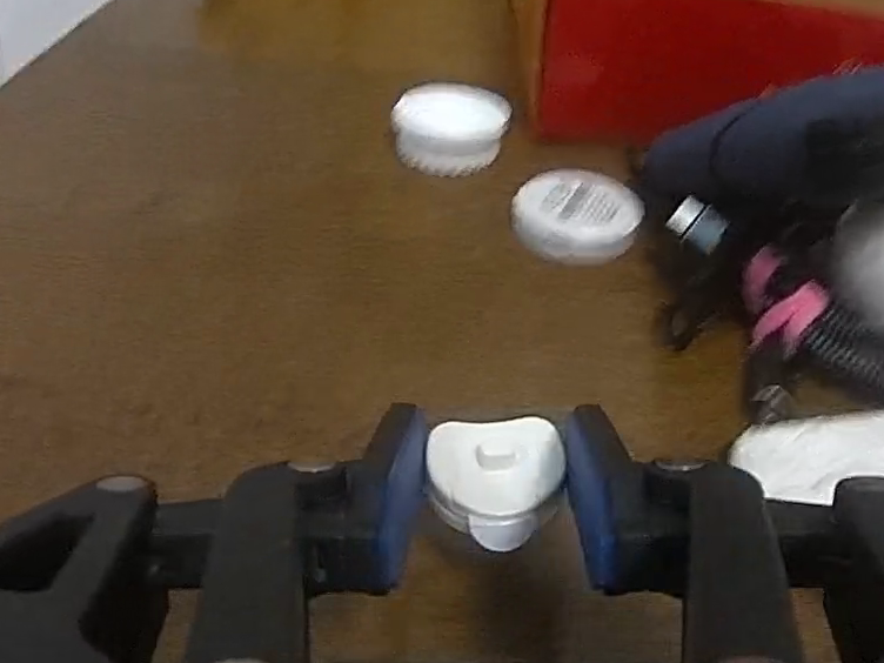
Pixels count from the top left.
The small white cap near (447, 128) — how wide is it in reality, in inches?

That'd be about 1.6 inches.

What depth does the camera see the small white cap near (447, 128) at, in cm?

31.1 centimetres, roughly.

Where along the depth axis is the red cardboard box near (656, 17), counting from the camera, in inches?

Around 12.5 inches.

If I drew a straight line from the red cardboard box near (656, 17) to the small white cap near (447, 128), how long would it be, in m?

About 0.088 metres, straight-line.

